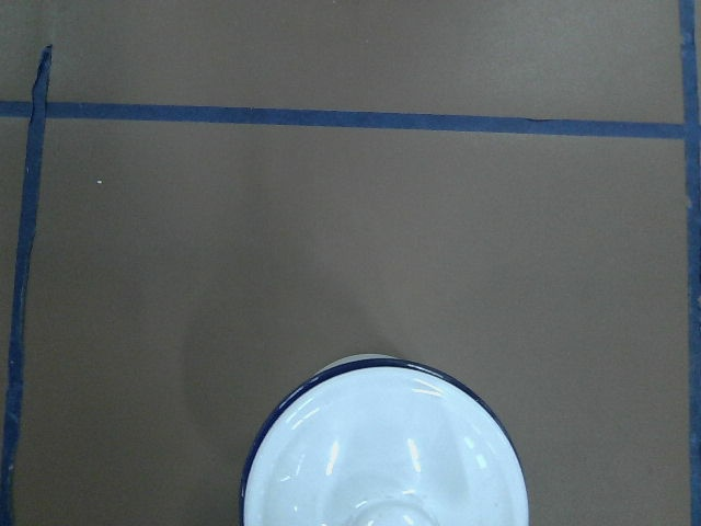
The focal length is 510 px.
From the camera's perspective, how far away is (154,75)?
31.0 cm

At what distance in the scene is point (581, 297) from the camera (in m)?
0.303

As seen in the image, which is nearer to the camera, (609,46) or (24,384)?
(24,384)

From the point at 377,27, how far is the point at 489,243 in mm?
150

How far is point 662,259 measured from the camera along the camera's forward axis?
1.003ft

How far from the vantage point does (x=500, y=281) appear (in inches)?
11.94

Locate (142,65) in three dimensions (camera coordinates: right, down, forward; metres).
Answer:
(-0.127, -0.122, 0.310)

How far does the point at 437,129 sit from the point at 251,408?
0.653 feet

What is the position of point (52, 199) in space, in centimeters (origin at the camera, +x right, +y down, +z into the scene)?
(-17.8, -3.9, 30.3)

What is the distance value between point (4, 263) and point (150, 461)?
145 millimetres

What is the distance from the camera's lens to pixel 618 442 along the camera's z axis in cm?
29.7

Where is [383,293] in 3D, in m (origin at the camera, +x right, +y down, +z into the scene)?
(0.019, 0.016, 0.302)

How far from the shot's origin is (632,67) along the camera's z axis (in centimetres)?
31.5

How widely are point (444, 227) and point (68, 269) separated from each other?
0.734ft

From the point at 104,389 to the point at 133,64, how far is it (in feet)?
0.641

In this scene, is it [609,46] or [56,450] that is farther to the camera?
[609,46]

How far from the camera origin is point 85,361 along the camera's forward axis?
296 mm

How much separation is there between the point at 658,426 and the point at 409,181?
0.206 meters

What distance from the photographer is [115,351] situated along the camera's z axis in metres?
0.296

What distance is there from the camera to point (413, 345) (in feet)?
0.982
